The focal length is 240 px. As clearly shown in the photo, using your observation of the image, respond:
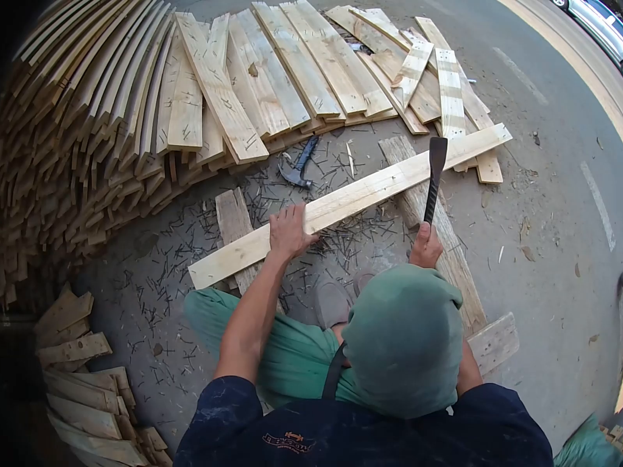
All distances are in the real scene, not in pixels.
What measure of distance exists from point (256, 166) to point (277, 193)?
126 mm

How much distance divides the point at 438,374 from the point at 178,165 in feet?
2.626

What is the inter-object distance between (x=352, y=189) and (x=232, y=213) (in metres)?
0.334

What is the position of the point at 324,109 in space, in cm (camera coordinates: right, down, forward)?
(3.5, -39.8, 69.7)

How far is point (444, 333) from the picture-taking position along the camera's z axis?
15.4 cm

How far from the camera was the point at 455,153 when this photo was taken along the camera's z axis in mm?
622

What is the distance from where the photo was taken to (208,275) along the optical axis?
599mm

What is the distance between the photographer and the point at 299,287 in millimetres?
690

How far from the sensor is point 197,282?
60.3cm

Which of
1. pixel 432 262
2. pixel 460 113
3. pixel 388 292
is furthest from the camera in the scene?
pixel 460 113

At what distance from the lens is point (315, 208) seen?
61.2 centimetres

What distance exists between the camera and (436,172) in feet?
1.232

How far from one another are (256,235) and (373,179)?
345mm

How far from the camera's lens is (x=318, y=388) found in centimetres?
38.1

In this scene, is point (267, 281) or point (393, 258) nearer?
point (267, 281)

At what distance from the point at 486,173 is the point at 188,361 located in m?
1.290

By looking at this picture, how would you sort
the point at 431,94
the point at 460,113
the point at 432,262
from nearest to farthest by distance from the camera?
the point at 432,262, the point at 460,113, the point at 431,94

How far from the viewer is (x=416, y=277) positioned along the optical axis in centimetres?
19.4

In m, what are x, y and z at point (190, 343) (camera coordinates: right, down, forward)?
(-0.433, 0.381, 0.698)

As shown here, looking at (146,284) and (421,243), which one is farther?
(146,284)

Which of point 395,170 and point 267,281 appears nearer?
point 267,281

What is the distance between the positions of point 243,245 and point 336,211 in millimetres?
258

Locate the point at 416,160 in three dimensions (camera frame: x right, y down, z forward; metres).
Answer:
(0.289, -0.205, 0.601)
